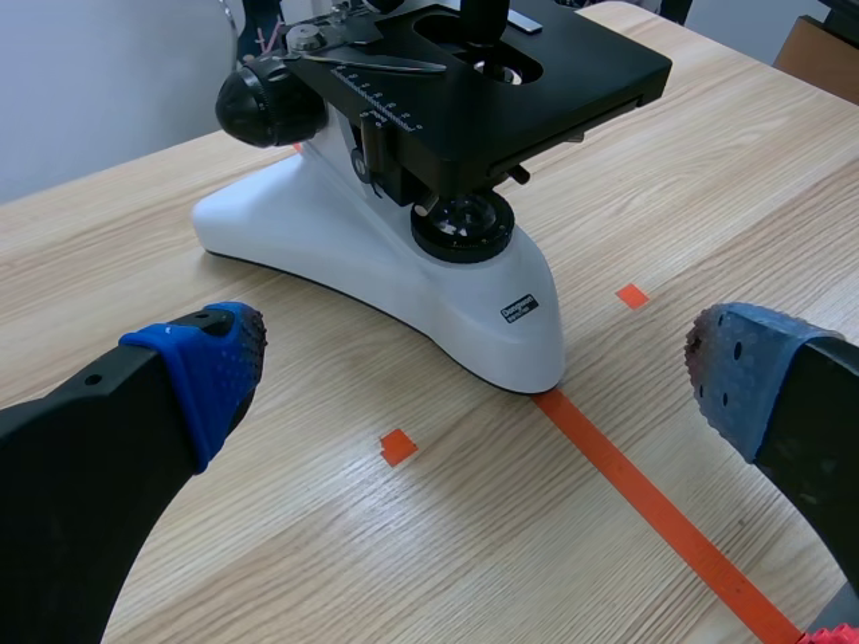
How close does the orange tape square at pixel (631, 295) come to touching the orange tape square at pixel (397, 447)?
20 cm
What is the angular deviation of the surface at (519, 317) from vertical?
68°
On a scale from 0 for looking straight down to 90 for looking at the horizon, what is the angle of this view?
39°
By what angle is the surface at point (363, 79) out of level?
5°
